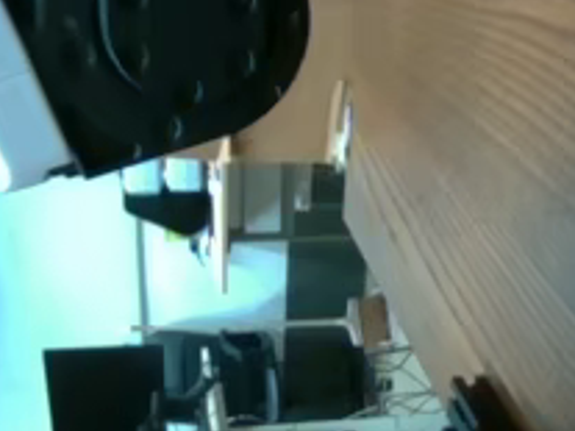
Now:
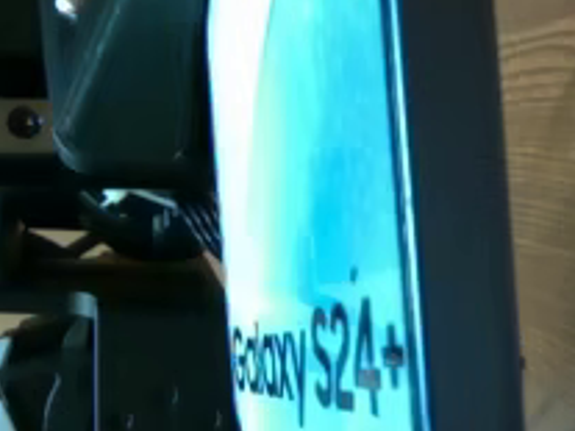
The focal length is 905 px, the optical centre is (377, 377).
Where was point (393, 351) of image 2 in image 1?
moved
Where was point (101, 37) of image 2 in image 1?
out of view
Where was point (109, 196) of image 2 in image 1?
out of view
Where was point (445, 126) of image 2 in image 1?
moved
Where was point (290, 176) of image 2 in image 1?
out of view
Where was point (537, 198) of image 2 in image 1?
out of view
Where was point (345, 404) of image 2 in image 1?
out of view
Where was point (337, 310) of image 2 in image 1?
out of view
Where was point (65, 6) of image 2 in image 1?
out of view
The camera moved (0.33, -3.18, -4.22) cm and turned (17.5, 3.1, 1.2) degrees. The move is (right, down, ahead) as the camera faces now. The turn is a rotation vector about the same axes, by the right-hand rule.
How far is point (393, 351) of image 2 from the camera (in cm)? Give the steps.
In image 1: it moved, so can't triangulate
Estimated depth: about 6.0 cm
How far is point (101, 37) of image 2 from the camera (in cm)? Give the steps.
In image 1: out of view, so can't triangulate
Estimated depth: about 12.2 cm
